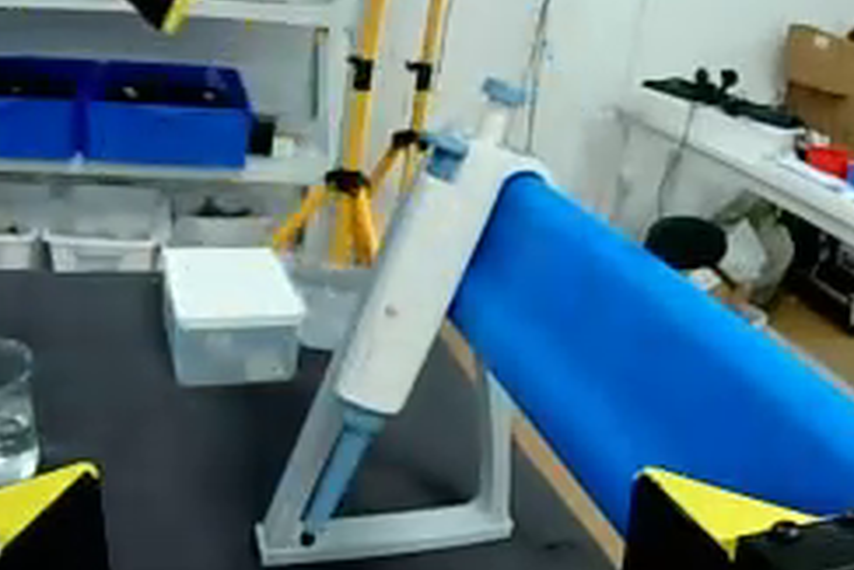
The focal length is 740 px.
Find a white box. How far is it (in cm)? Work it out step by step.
Location: (229, 295)
Edges: (165, 319), (301, 311)
Span in pixels = sqrt((301 - 165)^2 + (319 - 311)^2) = 136 px
Real span ≈ 10.8 cm
Depth = focal length * real span / span in pixels = 740 * 10.8 / 136 = 58.8 cm
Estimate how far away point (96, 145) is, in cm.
171.1
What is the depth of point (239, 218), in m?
2.20
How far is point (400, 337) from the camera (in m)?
0.29
